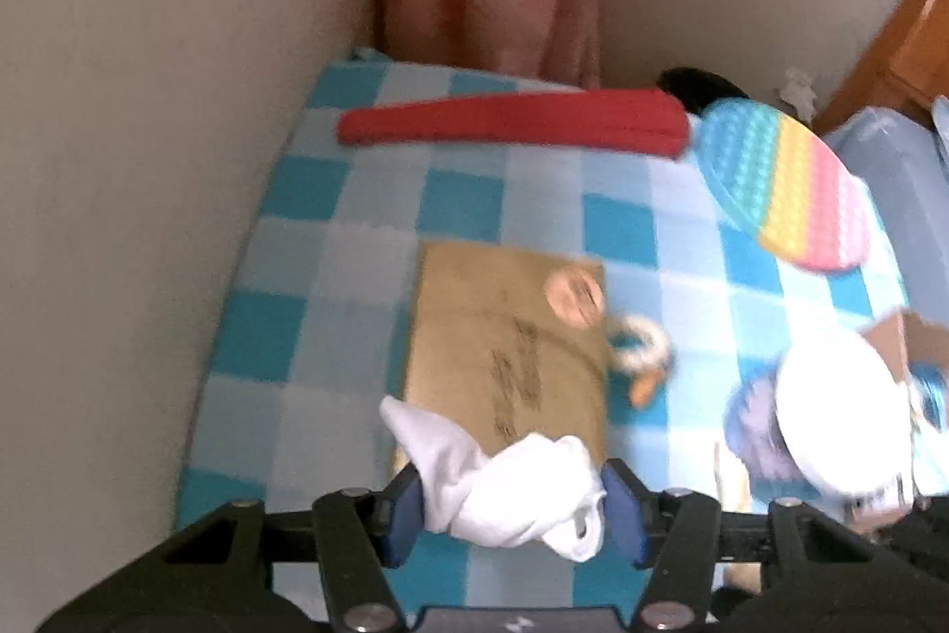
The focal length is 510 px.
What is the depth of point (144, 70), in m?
0.138
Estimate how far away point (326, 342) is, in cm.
26.8
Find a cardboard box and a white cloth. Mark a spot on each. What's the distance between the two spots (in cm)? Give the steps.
Cardboard box: at (511, 354), depth ~ 21.9 cm
White cloth: at (541, 488), depth ~ 13.0 cm
Gap in the image plane ~ 3.5 cm
Depth gap = 21.9 - 13.0 = 8.9 cm
Distance = sqrt(gap in the image plane**2 + depth gap**2) = sqrt(3.5**2 + 8.9**2) = 9.6 cm
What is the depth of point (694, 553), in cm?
7.2
